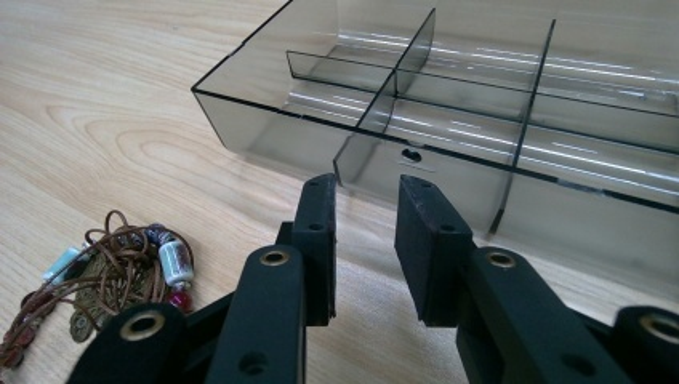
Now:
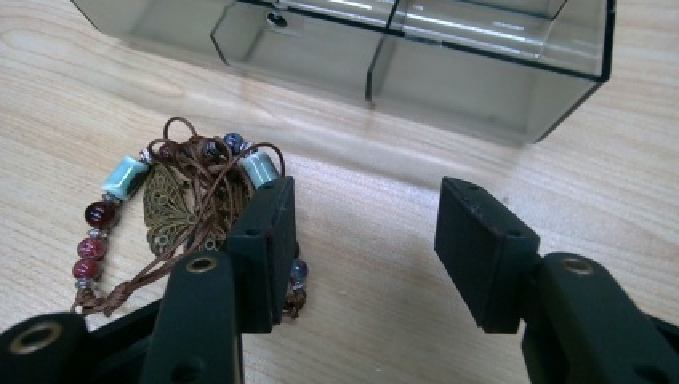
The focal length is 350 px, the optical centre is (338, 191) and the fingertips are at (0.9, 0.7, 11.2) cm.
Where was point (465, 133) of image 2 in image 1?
[605, 278]
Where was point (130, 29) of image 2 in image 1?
[248, 145]
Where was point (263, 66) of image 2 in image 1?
[373, 189]
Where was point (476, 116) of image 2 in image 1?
[616, 258]
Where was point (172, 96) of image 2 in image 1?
[280, 210]
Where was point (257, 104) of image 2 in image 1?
[365, 226]
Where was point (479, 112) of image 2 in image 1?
[619, 254]
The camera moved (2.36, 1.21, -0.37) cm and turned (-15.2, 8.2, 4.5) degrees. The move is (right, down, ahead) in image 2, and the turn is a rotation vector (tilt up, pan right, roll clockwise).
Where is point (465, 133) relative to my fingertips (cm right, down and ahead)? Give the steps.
In image 1: (605, 278)
Lens distortion: small
Corrected for the turn = (605, 278) rotated by (15.2, -8.2, -4.5) degrees = (530, 163)
Disparity in x = 530 - 465 = 65 px
Pixels from centre = 530 - 338 = 192 px
Depth = (focal length * move right - pixels from centre * move ahead) / disparity = (350 * 2.36 - 192 * (-0.37)) / 65 = (826 - (-71.04)) / 65 = 897.04 / 65 = 13.8 cm
Right of the camera = (x - centre x) * depth / focal length = (465 - 338) * 13.8 / 350 = 5.0 cm
Down from the camera = (y - centre y) * depth / focal length = (133 - 191) * 13.8 / 350 = -2.3 cm
Offset = (right, down, depth) - fingertips = (5.0, -2.3, 13.8) - (0.9, 0.7, 11.2) = (4.1, -3.0, 2.6) cm
Is that point where the fingertips would close? no
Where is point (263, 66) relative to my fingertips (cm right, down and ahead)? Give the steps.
In image 1: (373, 189)
Lens distortion: small
Corrected for the turn = (373, 189) rotated by (15.2, -8.2, -4.5) degrees = (319, 93)
Disparity in x = 319 - 263 = 56 px
Pixels from centre = 319 - 338 = -19 px
Depth = (focal length * move right - pixels from centre * move ahead) / disparity = (350 * 2.36 - (-19) * (-0.37)) / 56 = (826 - 7.03) / 56 = 818.97 / 56 = 14.6 cm
Right of the camera = (x - centre x) * depth / focal length = (263 - 338) * 14.6 / 350 = -3.1 cm
Down from the camera = (y - centre y) * depth / focal length = (66 - 191) * 14.6 / 350 = -5.2 cm
Offset = (right, down, depth) - fingertips = (-3.1, -5.2, 14.6) - (0.9, 0.7, 11.2) = (-4.0, -5.9, 3.4) cm
Is that point where the fingertips would close? no
